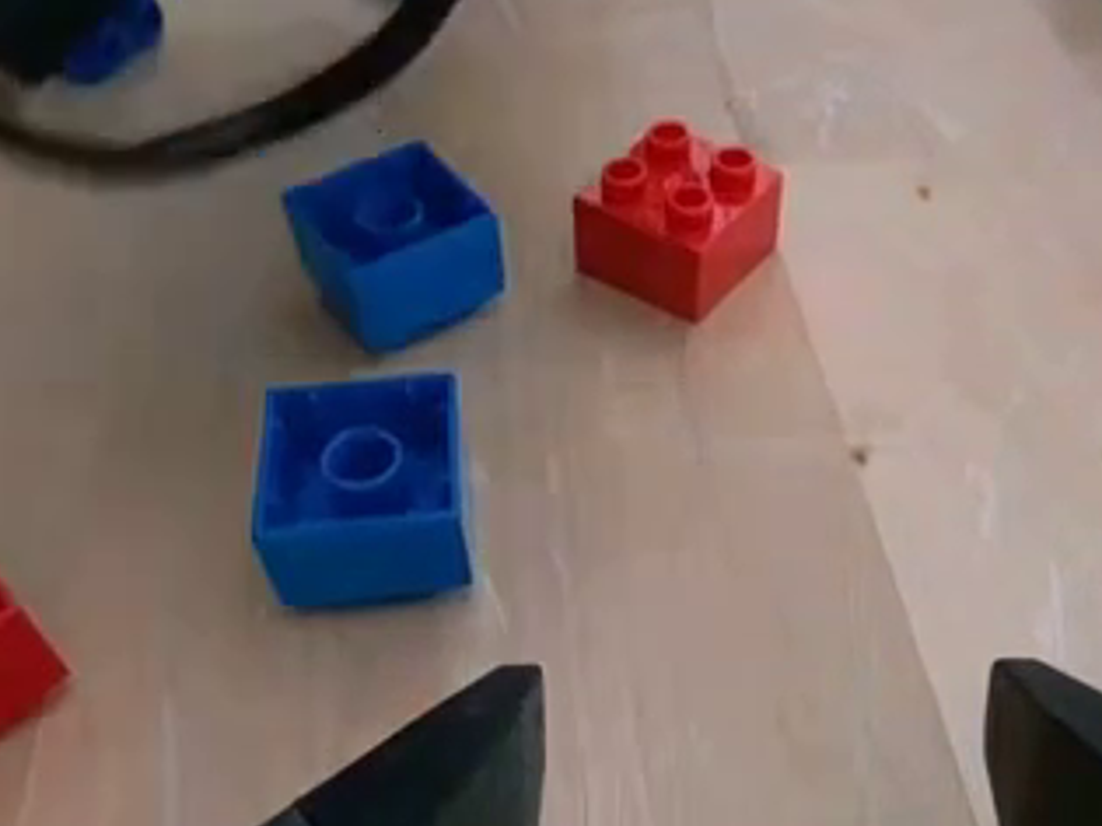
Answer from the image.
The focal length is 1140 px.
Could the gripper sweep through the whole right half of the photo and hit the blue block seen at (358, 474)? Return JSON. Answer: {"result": "no"}
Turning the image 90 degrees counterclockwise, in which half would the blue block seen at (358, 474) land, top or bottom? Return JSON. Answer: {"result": "bottom"}
